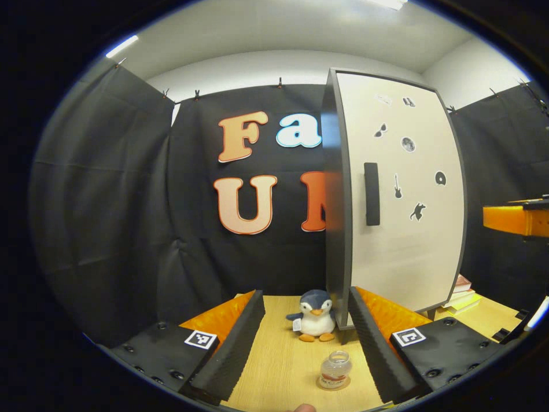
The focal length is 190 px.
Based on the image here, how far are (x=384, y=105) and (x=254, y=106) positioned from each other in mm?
838

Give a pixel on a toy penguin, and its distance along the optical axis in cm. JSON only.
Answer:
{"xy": [313, 315], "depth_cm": 48.7}

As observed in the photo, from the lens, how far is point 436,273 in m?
0.351

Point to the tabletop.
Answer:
[287, 367]

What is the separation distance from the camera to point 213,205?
999 mm

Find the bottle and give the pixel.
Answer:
[334, 371]

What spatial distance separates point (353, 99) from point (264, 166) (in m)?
0.618

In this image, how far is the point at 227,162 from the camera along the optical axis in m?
0.986

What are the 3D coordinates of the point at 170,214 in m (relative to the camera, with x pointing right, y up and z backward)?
(-0.591, -0.056, -0.933)

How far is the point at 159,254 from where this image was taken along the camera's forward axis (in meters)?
0.802

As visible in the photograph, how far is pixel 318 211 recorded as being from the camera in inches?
34.43

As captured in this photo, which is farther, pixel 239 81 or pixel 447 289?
pixel 239 81

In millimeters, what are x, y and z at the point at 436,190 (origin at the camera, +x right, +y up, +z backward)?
(433, 49, -357)

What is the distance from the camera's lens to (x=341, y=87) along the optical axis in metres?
0.401

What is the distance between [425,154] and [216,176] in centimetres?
96.9

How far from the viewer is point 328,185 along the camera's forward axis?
598 millimetres

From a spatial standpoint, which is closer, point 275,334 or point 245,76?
point 275,334

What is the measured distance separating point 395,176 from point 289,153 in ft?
2.087

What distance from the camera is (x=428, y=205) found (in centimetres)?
36.2

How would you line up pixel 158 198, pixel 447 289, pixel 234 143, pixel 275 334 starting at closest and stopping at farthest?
pixel 447 289, pixel 275 334, pixel 158 198, pixel 234 143
